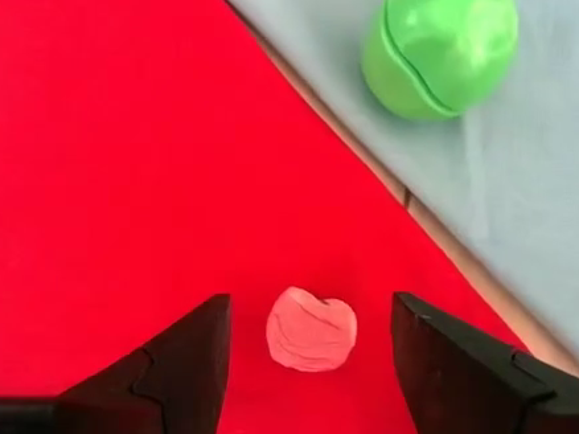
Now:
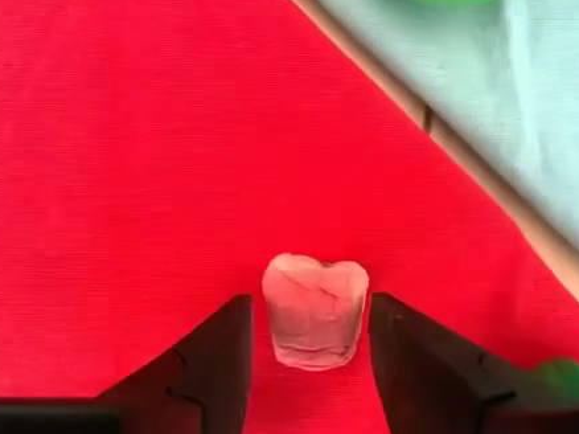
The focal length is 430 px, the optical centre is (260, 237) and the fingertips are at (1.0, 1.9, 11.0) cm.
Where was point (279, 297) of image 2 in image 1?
[286, 321]
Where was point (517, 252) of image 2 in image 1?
[469, 298]
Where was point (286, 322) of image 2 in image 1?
[291, 336]
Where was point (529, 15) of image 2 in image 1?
[481, 129]
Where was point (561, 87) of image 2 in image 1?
[504, 181]
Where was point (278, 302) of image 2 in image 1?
[285, 321]
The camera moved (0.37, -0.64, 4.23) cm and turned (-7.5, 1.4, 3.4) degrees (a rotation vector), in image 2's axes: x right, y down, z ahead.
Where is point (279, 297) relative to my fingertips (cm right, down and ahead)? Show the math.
Match in image 1: (286, 321)
Lens distortion: small
Corrected for the turn = (286, 321) rotated by (7.5, -1.4, -3.4) degrees = (278, 262)
Parallax in y = 262 − 297 = -35 px
Pixels from centre = 262 − 237 = 25 px
Depth = (focal length × move down − pixels from centre × move ahead) ÷ parallax = (430 × (-0.64) − 25 × 4.23) ÷ (-35) = (-275.2 − 105.75) ÷ (-35) = -380.95 ÷ (-35) = 10.9 cm
Right of the camera = (x − centre x) × depth ÷ focal length = (279 − 260) × 10.9 ÷ 430 = 0.5 cm
Down from the camera = (y − centre y) × depth ÷ focal length = (297 − 237) × 10.9 ÷ 430 = 1.5 cm
From the fingertips = (right, down, depth) − fingertips = (0.5, 1.5, 10.9) − (1.0, 1.9, 11.0) = (-0.5, -0.4, -0.1) cm
Between the fingers? yes
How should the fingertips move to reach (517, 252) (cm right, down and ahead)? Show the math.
Match in image 1: (469, 298)
Lens distortion: small
Corrected for the turn = (469, 298) rotated by (7.5, -1.4, -3.4) degrees = (456, 229)
Parallax in x = 456 − 517 = -61 px
Pixels from centre = 456 − 260 = 196 px
Depth = (focal length × move right − pixels from centre × move ahead) ÷ parallax = (430 × 0.37 − 196 × 4.23) ÷ (-61) = (159.1 − 829.08) ÷ (-61) = -669.98 ÷ (-61) = 11.0 cm
Right of the camera = (x − centre x) × depth ÷ focal length = (517 − 260) × 11.0 ÷ 430 = 6.6 cm
Down from the camera = (y − centre y) × depth ÷ focal length = (252 − 237) × 11.0 ÷ 430 = 0.4 cm
From the fingertips = (right, down, depth) − fingertips = (6.6, 0.4, 11.0) − (1.0, 1.9, 11.0) = (5.6, -1.5, 0.0) cm
Between the fingers? no
